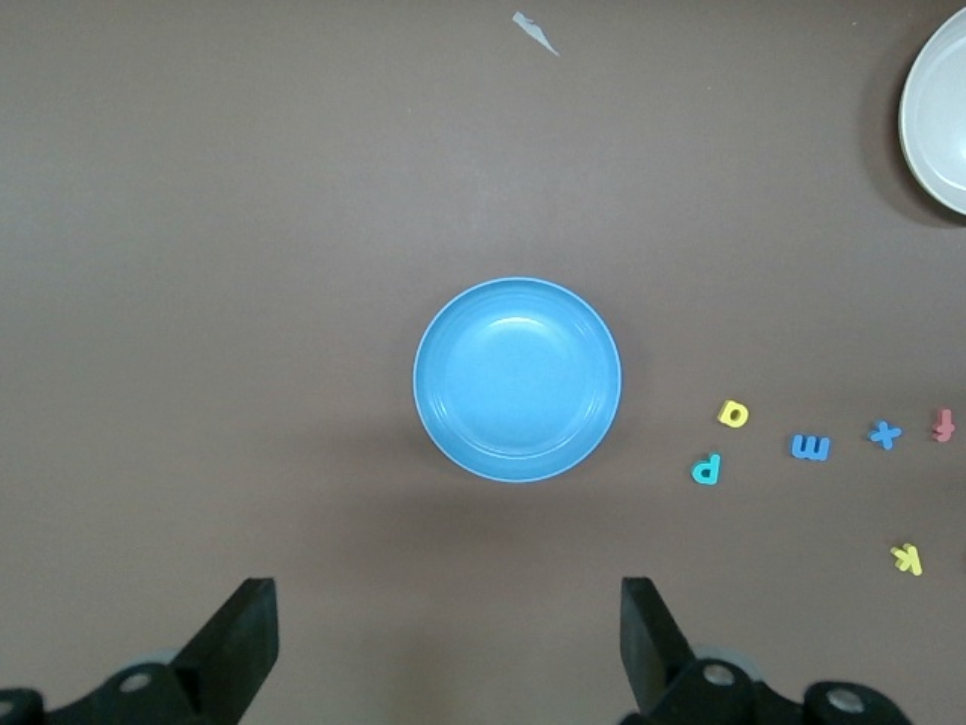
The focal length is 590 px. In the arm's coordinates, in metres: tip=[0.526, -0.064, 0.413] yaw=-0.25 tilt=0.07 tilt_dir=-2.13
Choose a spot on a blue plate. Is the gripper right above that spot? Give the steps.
Blue plate: at (516, 379)
Where the gripper would land: (486, 366)
Gap right in the picture ~ 0.029 m
Gap up in the picture ~ -0.014 m
Picture right, in the arm's axes = (cos(yaw), sin(yaw)) = (cos(-0.25), sin(-0.25)) = (0.969, -0.247)
Picture up, in the arm's axes = (-sin(yaw), cos(yaw)) = (0.247, 0.969)
Move = gap right * picture right + gap up * picture up = 0.029 * (0.969, -0.247) + (-0.014) * (0.247, 0.969) = (0.025, -0.021) m
New position = tip + move = (0.526, -0.064) + (0.025, -0.021) = (0.551, -0.085) m
Distance to move = sqrt(0.025**2 + (-0.021)**2) = 0.033 m
Lined up (within 0.02 m)? 0.033 >= 0.02, so no
